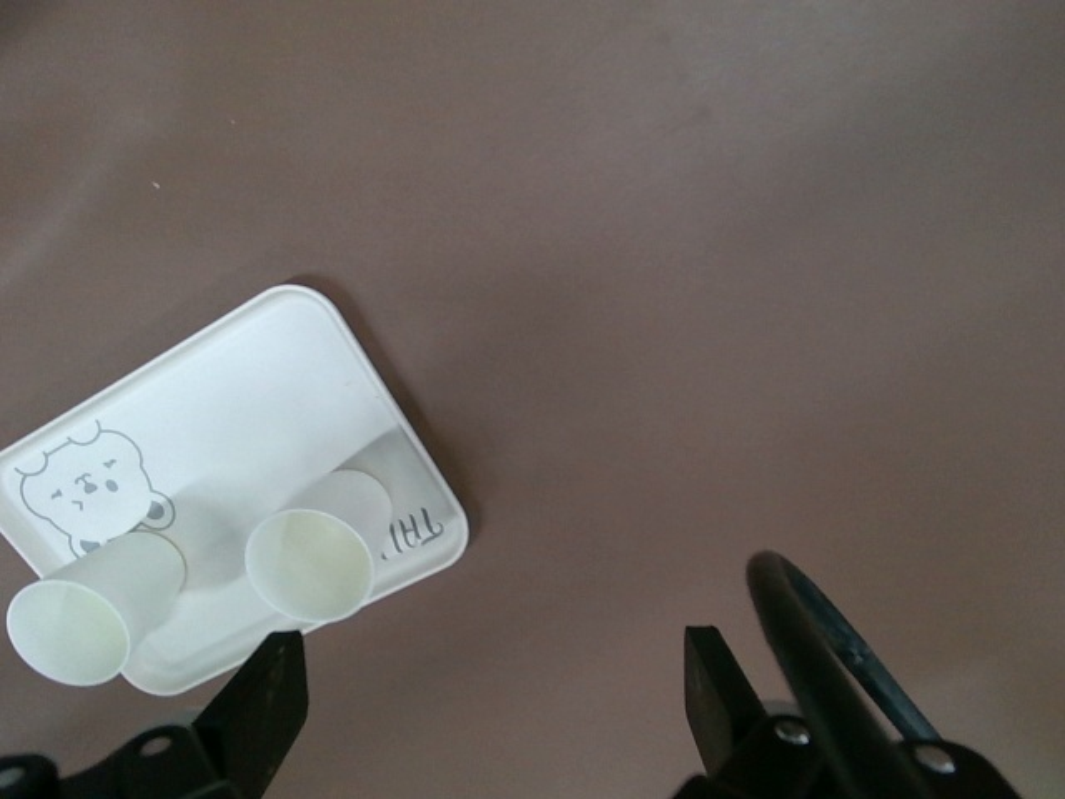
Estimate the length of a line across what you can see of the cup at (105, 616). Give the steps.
True span ≈ 6.9 cm
Endpoints: (76, 561), (127, 656)
Apparent span = sqrt((127 - 76)^2 + (656 - 561)^2) = 108 px
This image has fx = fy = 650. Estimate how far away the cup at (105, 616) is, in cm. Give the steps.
Depth = focal length * true span / apparent span = 650 * 6.9 / 108 = 41.5 cm
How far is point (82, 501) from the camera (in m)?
0.459
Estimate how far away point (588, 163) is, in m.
0.380
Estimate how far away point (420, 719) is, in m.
0.506
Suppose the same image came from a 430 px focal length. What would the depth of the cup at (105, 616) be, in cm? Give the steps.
Depth = focal length * true span / apparent span = 430 * 6.9 / 108 = 27.5 cm
